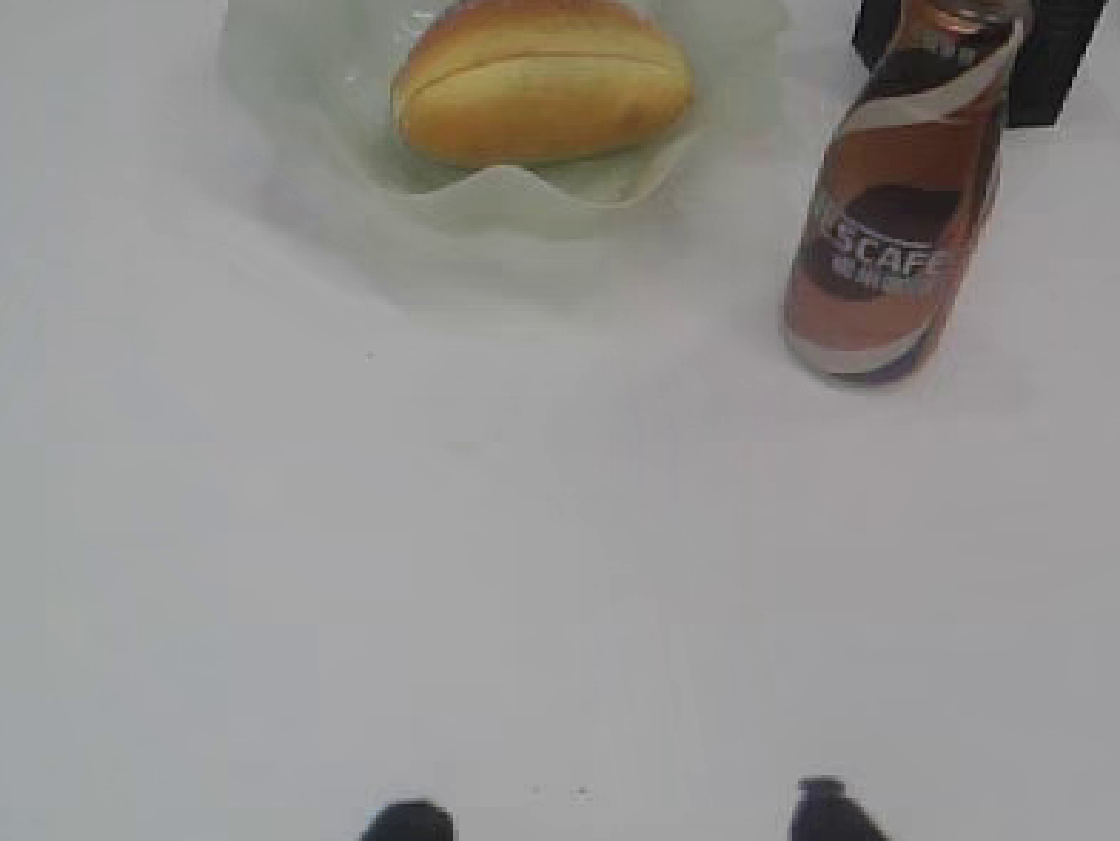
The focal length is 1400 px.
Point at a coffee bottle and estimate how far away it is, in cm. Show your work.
Position in the image: (907, 181)
Edges: (853, 108), (996, 156)
Apparent span = √((996 - 853)² + (156 - 108)²) = 151 px
Physical span ≈ 4.5 cm
Depth = focal length · physical span / apparent span = 1400 · 4.5 / 151 = 41.7 cm
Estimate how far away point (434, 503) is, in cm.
44.3
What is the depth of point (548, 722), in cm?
39.6
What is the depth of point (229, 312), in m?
0.487
